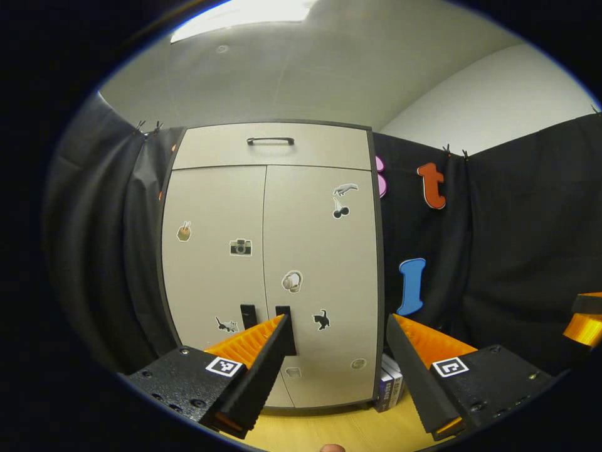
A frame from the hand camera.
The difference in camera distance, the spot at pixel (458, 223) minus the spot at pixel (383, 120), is -98.6 centimetres.
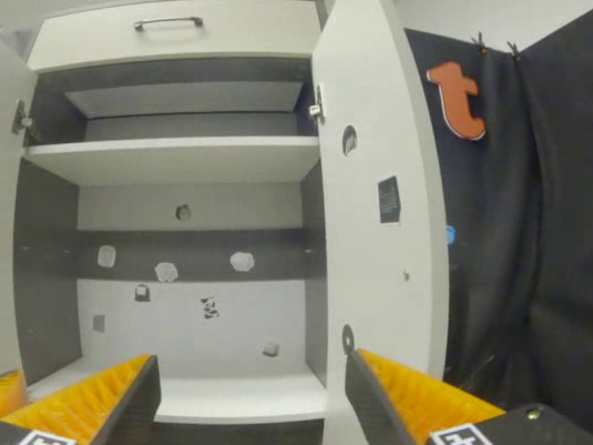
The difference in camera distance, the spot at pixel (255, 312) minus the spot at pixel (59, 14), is 29.6 centimetres.
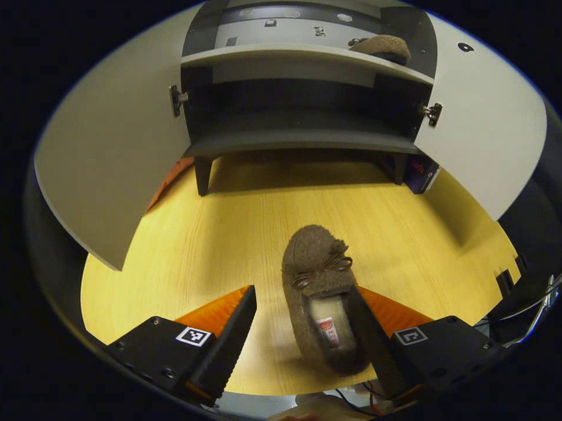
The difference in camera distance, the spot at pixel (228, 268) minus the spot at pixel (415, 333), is 19.8 centimetres.
